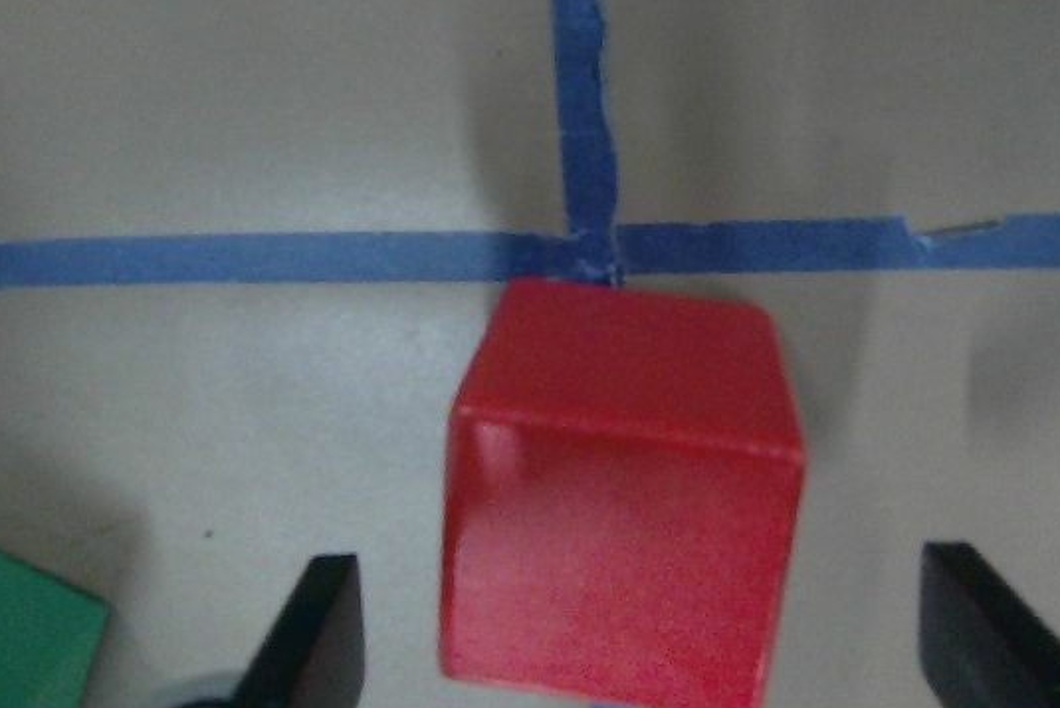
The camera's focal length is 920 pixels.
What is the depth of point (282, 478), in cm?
19.6
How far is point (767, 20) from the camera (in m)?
0.15
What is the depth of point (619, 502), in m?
0.12
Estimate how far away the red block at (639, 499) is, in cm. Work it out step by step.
True size: about 4.7 cm
Opposite edges: (447, 477), (795, 518)
Size in pixels = sqrt((795 - 447)^2 + (518 - 477)^2) = 350 px
Depth = focal length * true size / size in pixels = 920 * 4.7 / 350 = 12.4 cm
